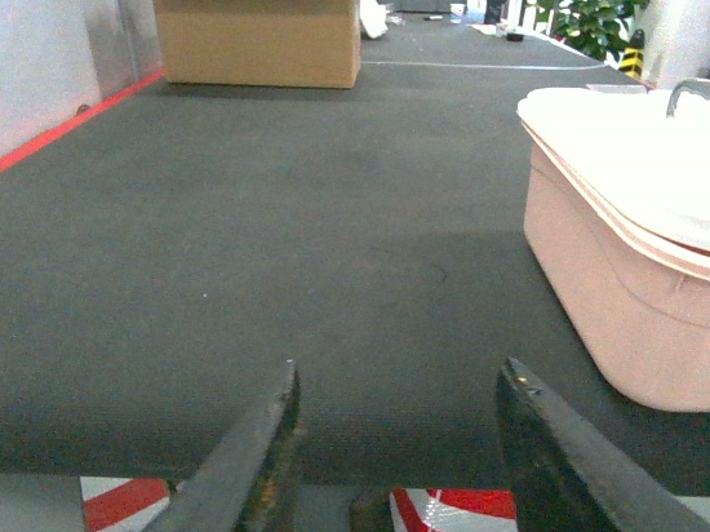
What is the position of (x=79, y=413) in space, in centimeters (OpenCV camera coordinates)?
(-20.7, 11.1, 38.9)

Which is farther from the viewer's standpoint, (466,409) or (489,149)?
(489,149)

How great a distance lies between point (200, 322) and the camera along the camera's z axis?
1.533 ft

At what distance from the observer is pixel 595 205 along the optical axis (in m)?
0.362

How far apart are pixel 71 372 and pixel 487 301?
1.204 ft

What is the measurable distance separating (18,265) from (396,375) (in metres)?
0.418

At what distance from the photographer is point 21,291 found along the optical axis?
19.86 inches

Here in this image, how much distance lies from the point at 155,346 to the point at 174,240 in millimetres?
189

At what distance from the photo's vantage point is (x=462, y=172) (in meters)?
0.793

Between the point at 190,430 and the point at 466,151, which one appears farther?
the point at 466,151

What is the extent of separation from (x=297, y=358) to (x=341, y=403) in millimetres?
57

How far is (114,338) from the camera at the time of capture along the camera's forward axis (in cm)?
44.7

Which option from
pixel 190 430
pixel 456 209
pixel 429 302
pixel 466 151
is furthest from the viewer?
pixel 466 151

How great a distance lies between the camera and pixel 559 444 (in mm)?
74

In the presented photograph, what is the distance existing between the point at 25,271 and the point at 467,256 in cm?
46.6

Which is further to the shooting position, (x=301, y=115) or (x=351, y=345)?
(x=301, y=115)

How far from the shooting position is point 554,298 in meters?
0.501

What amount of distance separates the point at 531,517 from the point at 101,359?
0.417 meters

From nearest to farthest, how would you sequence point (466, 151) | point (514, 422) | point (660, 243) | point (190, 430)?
point (514, 422) → point (660, 243) → point (190, 430) → point (466, 151)

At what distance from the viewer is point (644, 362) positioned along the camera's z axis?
35.2 cm

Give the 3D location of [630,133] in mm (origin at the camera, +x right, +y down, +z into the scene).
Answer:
(222, -107, 416)

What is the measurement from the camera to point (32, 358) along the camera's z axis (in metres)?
0.426

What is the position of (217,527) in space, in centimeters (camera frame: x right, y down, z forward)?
(-1.6, 3.1, 6.0)
